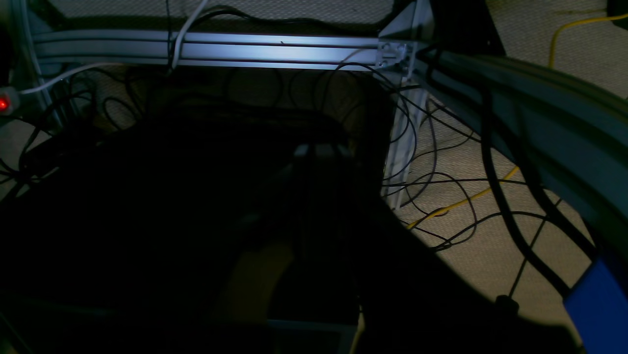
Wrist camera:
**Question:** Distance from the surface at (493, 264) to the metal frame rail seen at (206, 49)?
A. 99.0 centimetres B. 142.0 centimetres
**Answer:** A.

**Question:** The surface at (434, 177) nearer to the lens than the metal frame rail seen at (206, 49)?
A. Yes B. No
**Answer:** B.

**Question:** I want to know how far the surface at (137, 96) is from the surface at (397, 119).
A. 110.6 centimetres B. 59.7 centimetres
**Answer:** B.

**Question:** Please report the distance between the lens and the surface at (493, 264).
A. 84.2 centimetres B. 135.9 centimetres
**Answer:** A.

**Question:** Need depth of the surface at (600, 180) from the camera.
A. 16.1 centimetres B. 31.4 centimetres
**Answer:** A.

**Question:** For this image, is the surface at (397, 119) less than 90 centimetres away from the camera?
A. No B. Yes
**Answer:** B.

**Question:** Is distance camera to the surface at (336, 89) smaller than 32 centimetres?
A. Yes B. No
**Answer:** B.

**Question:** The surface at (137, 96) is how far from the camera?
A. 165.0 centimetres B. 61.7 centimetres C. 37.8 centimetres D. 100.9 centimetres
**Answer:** B.

